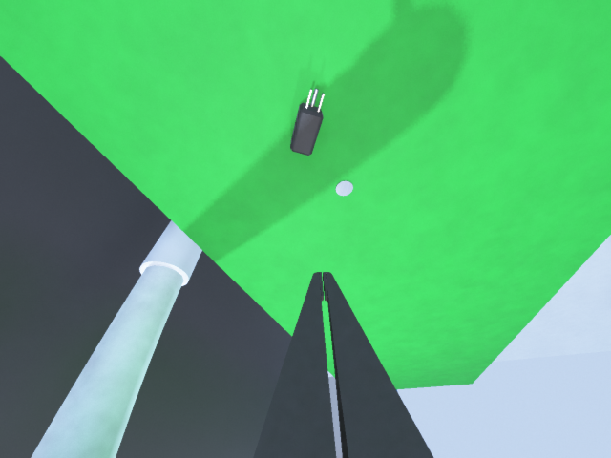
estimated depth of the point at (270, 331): 1045 mm
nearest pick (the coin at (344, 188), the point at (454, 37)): the point at (454, 37)
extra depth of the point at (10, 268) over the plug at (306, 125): 100 mm
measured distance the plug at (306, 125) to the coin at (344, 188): 113 mm
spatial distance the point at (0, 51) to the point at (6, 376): 408 mm
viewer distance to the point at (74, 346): 371 mm
